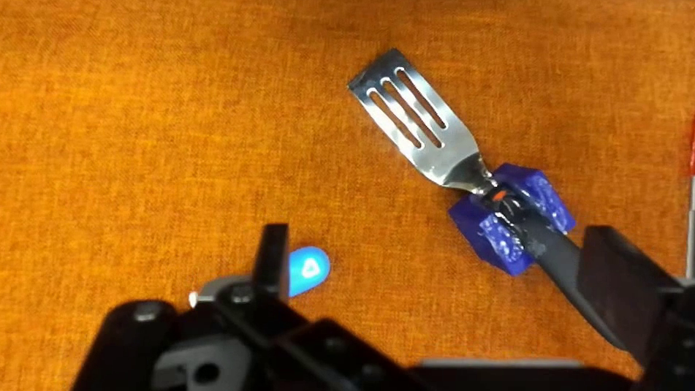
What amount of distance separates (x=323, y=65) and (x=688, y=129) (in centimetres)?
25.8

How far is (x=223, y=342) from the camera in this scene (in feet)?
0.365

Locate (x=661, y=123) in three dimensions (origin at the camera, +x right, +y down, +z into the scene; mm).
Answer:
(218, -51, 376)

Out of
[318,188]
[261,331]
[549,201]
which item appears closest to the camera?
[261,331]

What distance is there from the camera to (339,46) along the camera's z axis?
362mm

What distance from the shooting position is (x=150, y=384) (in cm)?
9.0

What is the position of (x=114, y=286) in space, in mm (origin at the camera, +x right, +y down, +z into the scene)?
(-146, 57, 335)

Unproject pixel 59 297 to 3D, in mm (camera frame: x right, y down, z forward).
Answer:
(-179, 63, 333)

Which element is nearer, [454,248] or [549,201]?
[549,201]

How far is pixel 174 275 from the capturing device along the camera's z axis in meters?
0.338

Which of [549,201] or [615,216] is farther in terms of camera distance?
[615,216]

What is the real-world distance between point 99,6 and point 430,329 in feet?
0.997

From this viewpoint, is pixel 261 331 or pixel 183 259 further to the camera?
pixel 183 259

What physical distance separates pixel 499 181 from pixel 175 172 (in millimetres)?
205

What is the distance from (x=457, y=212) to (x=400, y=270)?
0.054 metres

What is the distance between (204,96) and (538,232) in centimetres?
22.4

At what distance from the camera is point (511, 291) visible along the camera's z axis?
14.09 inches

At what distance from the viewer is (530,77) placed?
0.375 metres

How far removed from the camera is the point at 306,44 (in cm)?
36.0

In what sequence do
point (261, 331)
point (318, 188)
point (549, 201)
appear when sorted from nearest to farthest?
point (261, 331)
point (549, 201)
point (318, 188)

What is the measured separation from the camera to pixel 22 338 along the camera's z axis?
13.01 inches

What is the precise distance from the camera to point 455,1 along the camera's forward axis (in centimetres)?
38.1

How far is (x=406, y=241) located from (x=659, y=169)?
0.183 m
